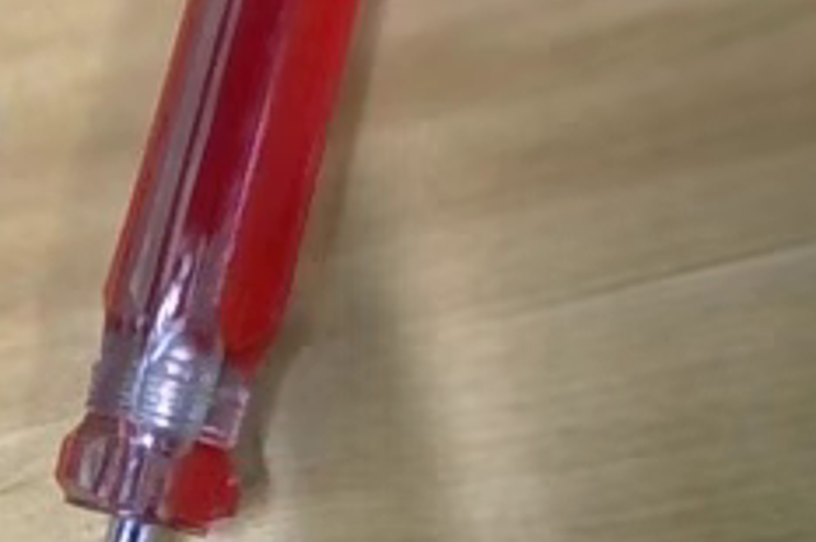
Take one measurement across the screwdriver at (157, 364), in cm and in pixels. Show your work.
Physical size ≈ 1.8 cm
Edge pixels: (100, 350), (253, 388)
Apparent size = √((253 - 100)² + (388 - 350)²) = 158 px
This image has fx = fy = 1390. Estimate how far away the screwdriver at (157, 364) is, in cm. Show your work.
Distance = focal length × physical size / apparent size = 1390 × 1.8 / 158 = 15.8 cm
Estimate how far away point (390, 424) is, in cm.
16.2
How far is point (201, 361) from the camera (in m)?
0.155
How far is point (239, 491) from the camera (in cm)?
16.1
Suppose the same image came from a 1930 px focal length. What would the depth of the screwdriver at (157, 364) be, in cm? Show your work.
Distance = focal length × physical size / apparent size = 1930 × 1.8 / 158 = 22.0 cm
